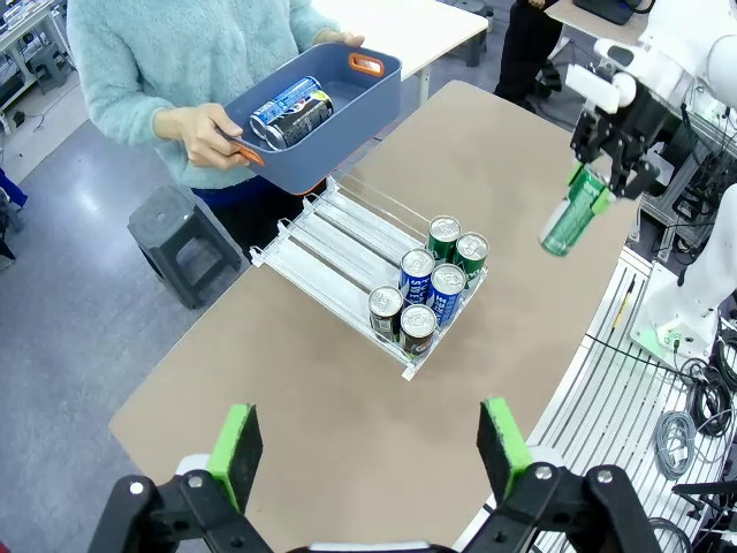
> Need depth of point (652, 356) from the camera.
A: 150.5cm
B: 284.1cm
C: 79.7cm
C
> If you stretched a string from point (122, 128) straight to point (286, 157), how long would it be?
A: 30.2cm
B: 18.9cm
A
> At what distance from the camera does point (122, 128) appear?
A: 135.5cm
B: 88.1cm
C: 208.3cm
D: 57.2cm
D
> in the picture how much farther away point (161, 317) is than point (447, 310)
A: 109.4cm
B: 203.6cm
A
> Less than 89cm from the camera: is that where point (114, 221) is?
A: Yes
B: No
B
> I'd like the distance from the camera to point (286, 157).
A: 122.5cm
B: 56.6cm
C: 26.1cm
B
